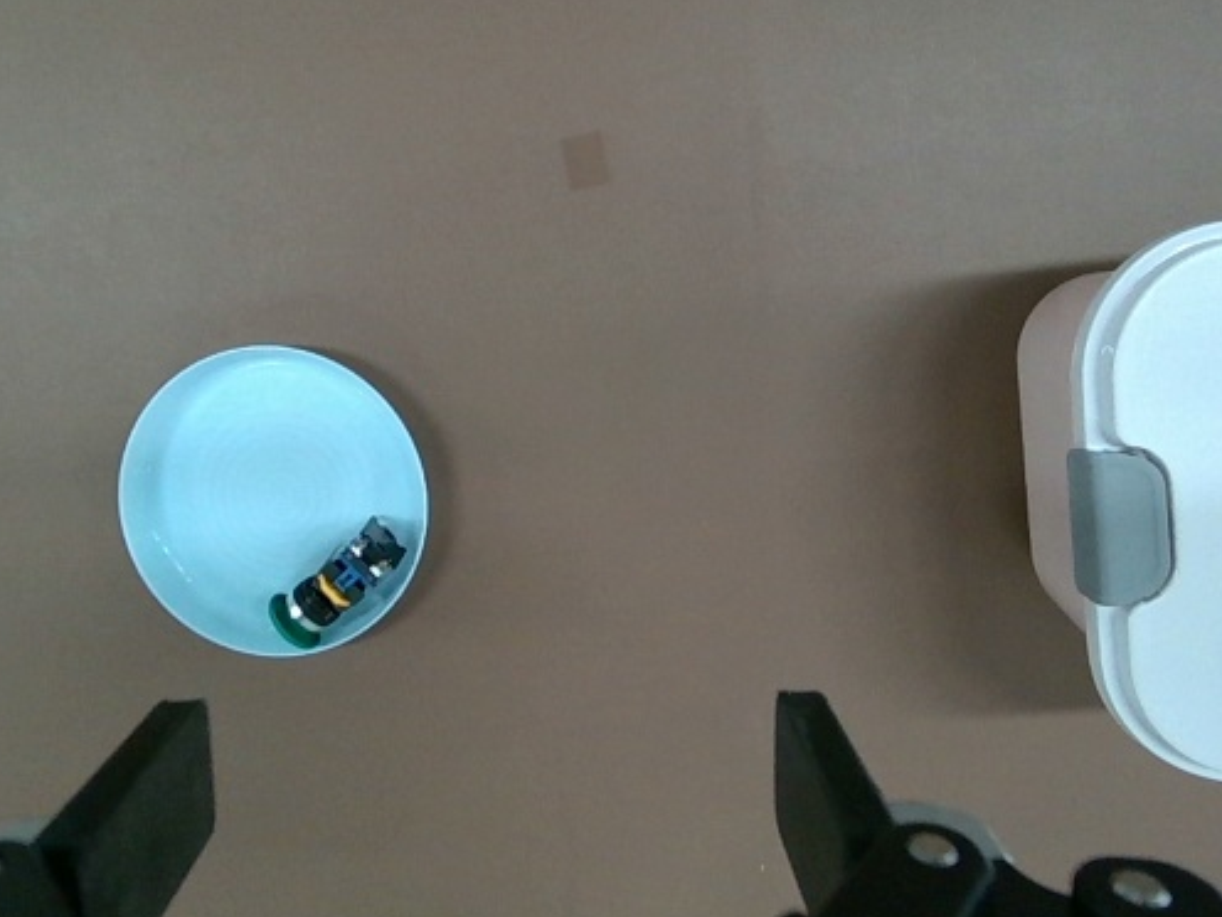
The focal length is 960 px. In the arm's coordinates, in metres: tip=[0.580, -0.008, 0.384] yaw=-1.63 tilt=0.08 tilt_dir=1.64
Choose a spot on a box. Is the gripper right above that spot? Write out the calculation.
Box: at (1218, 516)
Spot straight below the gripper: (595, 391)
Offset right in the image ≈ 0.259 m
Offset up in the image ≈ -0.032 m
Image right, in the arm's axes = (cos(yaw), sin(yaw)) = (cos(-1.63), sin(-1.63)) = (-0.059, -0.998)
Image up, in the arm's axes = (-sin(yaw), cos(yaw)) = (0.998, -0.059)
Move = offset right * image right + offset up * image up = 0.259 * (-0.059, -0.998) + (-0.032) * (0.998, -0.059) = (-0.047, -0.257) m
Target = tip + move = (0.580, -0.008) + (-0.047, -0.257) = (0.533, -0.265) m
Distance to move = sqrt((-0.047)^2 + (-0.257)^2) = 0.261 m
Lined up (within 0.02 m)? 0.261 >= 0.02, so no
